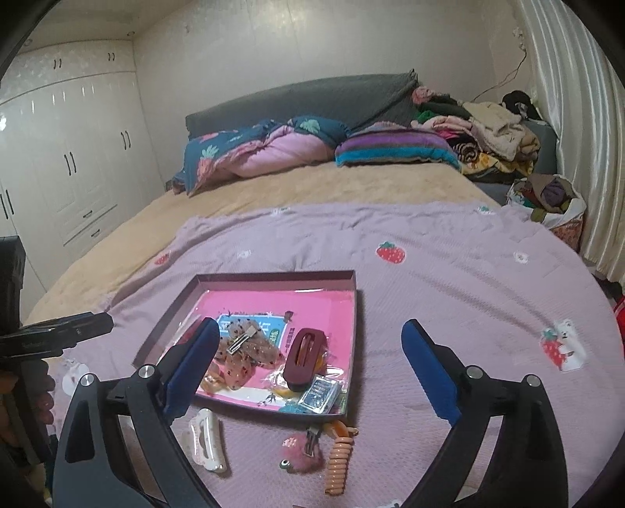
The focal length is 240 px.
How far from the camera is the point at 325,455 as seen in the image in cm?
17.7

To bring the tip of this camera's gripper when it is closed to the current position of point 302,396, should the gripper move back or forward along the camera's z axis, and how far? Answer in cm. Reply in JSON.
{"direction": "forward", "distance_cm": 9.1}

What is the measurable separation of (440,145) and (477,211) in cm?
66.3

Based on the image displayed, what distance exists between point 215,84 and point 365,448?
272.6 centimetres

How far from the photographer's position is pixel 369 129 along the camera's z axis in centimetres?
116.6

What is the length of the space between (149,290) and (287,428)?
42.5 centimetres

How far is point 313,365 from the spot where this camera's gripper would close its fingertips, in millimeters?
141

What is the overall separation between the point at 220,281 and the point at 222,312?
0.229 ft

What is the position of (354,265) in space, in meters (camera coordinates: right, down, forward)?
(0.080, 0.016, 0.429)

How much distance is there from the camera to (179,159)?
230.2cm

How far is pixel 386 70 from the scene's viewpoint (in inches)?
60.69

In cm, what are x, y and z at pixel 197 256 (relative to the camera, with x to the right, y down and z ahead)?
(-28.2, 0.0, 55.3)

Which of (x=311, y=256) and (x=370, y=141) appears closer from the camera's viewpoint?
(x=311, y=256)

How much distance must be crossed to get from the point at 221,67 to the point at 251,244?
2313mm

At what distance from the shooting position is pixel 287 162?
124.2 cm

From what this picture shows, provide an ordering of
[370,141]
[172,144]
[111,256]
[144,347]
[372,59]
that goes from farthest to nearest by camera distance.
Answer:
[172,144]
[372,59]
[370,141]
[111,256]
[144,347]

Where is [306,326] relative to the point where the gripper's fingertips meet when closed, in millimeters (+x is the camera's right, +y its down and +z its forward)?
(-7, 63, 206)

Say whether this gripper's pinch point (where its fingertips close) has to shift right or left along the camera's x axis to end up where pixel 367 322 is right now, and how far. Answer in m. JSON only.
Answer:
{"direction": "right", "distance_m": 0.078}

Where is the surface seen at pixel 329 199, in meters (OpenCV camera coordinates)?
(0.062, -0.182, 0.754)

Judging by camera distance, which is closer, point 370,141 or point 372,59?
point 370,141

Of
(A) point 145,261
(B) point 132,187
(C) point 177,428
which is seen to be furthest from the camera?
(B) point 132,187

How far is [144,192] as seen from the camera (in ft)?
7.263

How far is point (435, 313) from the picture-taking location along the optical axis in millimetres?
297

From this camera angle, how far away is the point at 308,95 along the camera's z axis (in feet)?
5.566

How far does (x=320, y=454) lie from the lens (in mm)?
176

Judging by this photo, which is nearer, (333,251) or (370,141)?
(333,251)

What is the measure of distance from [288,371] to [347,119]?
1.955 meters
